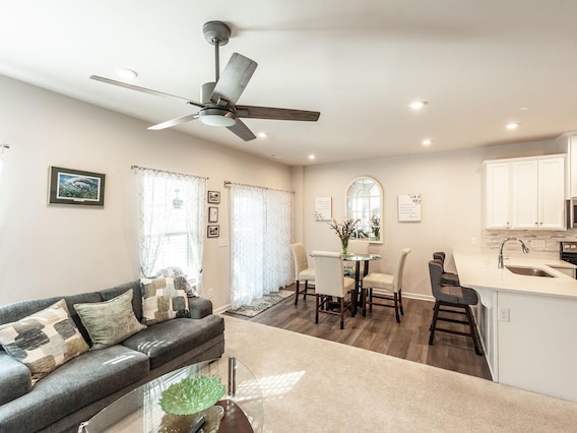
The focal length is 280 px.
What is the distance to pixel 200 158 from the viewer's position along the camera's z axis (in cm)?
416

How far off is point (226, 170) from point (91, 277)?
2.49m

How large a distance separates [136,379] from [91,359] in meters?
0.37

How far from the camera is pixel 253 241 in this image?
16.9 ft

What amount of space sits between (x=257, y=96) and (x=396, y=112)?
1601 mm

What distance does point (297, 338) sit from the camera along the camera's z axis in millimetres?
3466

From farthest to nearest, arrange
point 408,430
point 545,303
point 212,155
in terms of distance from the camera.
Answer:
point 212,155 → point 545,303 → point 408,430

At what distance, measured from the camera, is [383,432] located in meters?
2.00

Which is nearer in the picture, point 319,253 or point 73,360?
point 73,360

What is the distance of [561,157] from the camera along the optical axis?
154 inches

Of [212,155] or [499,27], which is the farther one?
[212,155]

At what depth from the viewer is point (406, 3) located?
1.56 meters

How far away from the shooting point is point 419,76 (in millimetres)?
2371

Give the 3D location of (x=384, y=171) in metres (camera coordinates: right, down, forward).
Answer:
(1.92, -0.90, 5.55)

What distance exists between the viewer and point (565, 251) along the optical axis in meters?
4.00

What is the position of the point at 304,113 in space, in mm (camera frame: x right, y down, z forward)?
(107, -705, 1890)

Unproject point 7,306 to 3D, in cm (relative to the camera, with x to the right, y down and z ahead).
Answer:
(-216, 69, 208)

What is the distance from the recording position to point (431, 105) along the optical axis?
9.72 feet

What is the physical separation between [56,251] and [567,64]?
15.2 ft

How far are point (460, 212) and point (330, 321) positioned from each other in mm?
3008

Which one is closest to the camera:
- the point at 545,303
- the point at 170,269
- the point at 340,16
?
the point at 340,16

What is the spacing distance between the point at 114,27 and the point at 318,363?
3.31 meters

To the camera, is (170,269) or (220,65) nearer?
(220,65)
